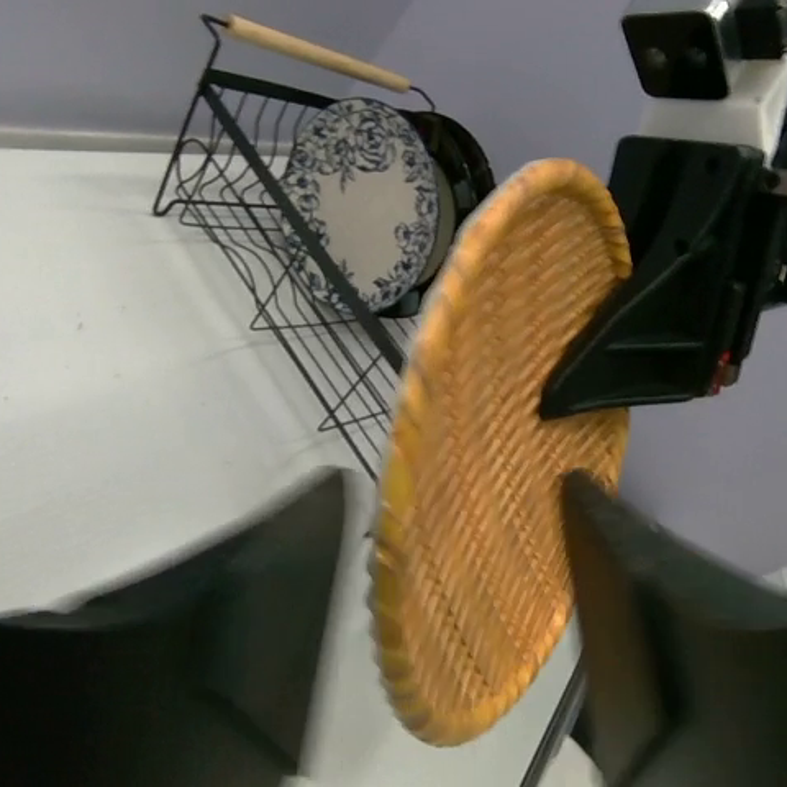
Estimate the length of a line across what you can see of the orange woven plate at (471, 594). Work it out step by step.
Physical span ≈ 16.0 cm
Edge pixels: (448, 745), (563, 159)
Apparent span = √((563 - 448)² + (745 - 159)²) = 597 px
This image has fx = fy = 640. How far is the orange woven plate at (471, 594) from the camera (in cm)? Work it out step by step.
Distance = focal length × physical span / apparent span = 640 × 16.0 / 597 = 17.2 cm
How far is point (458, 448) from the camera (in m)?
0.18
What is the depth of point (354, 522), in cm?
56.0
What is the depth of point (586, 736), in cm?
57.7
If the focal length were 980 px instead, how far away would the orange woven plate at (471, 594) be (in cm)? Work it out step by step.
Distance = focal length × physical span / apparent span = 980 × 16.0 / 597 = 26.3 cm
